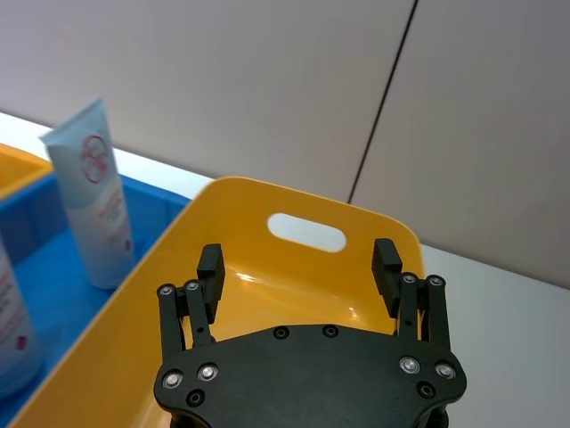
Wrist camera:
Estimate depth: pixel (25,89). Use millimetres. No need to be exact.
Answer: 520
Does the camera see pixel (232,127) at a greater distance than pixel (192,213)?
Answer: Yes
Of pixel (27,261) and pixel (144,286), which sits deeper in the scene?
Answer: pixel (27,261)
